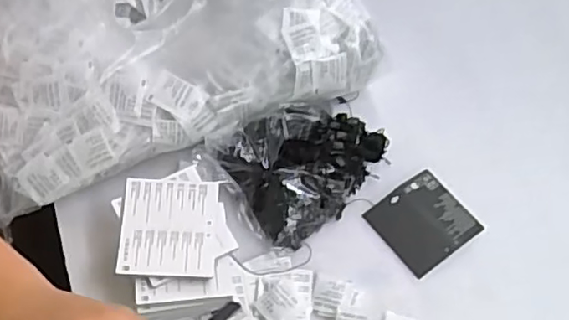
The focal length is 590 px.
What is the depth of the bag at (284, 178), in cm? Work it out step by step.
Opposite edges: (250, 223), (384, 134)
True size ~ 17.2 cm
Size in pixels = sqrt((384 - 250)**2 + (223 - 134)**2) = 161 px
Distance = focal length * true size / size in pixels = 590 * 17.2 / 161 = 63.0 cm
